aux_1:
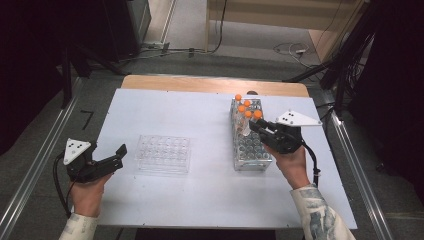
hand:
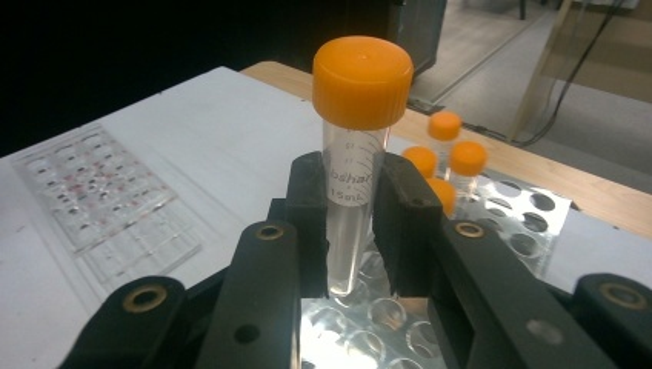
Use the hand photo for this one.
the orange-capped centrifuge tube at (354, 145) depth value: 7 cm
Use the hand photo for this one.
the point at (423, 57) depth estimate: 189 cm
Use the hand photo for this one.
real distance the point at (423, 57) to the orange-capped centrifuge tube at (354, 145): 202 cm
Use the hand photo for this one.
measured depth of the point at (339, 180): 9 cm
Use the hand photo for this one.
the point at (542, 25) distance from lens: 276 cm
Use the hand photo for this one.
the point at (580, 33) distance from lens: 116 cm
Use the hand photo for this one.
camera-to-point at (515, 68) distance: 217 cm
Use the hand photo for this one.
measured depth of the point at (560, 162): 147 cm
